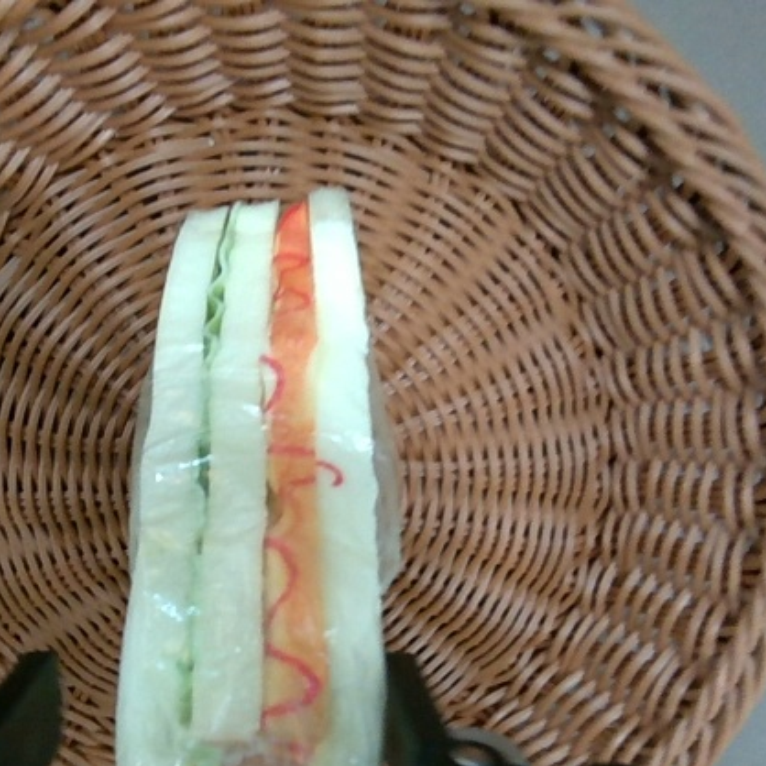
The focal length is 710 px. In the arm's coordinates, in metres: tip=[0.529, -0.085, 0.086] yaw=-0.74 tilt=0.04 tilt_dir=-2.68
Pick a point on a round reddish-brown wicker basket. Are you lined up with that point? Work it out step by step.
Round reddish-brown wicker basket: pixel (596, 316)
Spot straight below the gripper: (225, 676)
Error right in the picture ≈ 0.110 m
Error up in the picture ≈ 0.079 m
Picture right, in the arm's axes = (cos(yaw), sin(yaw)) = (cos(-0.74), sin(-0.74)) = (0.738, -0.674)
Picture up, in the arm's axes = (-sin(yaw), cos(yaw)) = (0.674, 0.738)
Move = error right * picture right + error up * picture up = 0.110 * (0.738, -0.674) + 0.079 * (0.674, 0.738) = (0.134, -0.016) m
New position = tip + move = (0.529, -0.085) + (0.134, -0.016) = (0.663, -0.101) m
Length of the move = sqrt(0.134^2 + (-0.016)^2) = 0.135 m
Lined up (within 0.02 m)? 0.135 >= 0.02, so no
